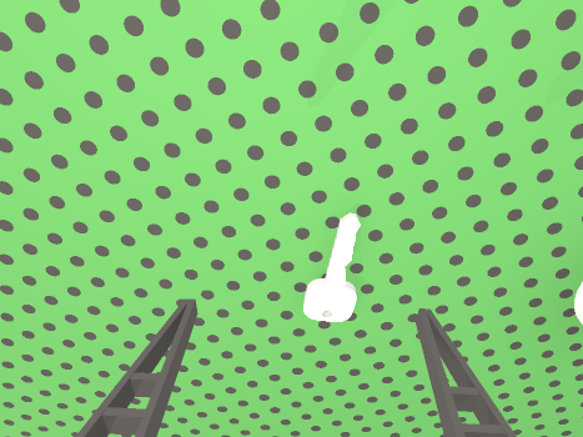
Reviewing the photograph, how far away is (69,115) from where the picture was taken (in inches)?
4.73

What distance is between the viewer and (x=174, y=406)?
0.21 meters

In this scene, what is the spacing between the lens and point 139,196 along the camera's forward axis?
0.447ft

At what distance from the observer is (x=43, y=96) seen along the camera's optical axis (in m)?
0.12

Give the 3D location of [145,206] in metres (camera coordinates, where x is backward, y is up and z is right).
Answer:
(-0.139, 0.004, -0.050)

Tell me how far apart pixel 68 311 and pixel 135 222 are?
58mm

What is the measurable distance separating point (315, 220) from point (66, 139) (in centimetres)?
8.3

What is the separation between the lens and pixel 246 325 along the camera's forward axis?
172 millimetres

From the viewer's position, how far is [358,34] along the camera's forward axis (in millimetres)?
104

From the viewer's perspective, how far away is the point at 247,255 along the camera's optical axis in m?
0.15

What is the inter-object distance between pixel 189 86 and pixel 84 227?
67 mm

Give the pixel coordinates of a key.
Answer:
(335, 287)

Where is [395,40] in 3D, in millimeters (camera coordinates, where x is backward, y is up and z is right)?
(-104, 48, 28)

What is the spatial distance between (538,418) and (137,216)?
21.4 centimetres

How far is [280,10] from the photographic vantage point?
0.10 m
